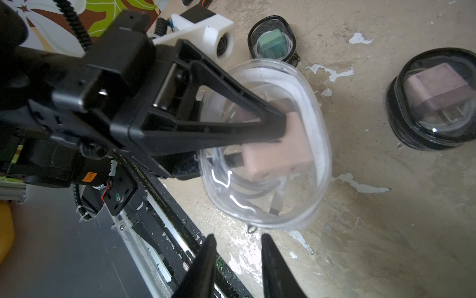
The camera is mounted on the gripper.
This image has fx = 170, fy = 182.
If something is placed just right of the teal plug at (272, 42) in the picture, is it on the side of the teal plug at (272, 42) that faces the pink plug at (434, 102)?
Yes
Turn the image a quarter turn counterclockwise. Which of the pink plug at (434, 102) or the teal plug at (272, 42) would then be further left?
The teal plug
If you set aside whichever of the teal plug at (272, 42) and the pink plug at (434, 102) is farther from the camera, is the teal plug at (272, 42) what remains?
No
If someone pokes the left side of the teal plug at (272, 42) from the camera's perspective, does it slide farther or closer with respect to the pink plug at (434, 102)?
Closer
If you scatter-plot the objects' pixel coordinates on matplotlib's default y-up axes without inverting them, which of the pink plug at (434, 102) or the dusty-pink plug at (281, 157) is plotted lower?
The pink plug
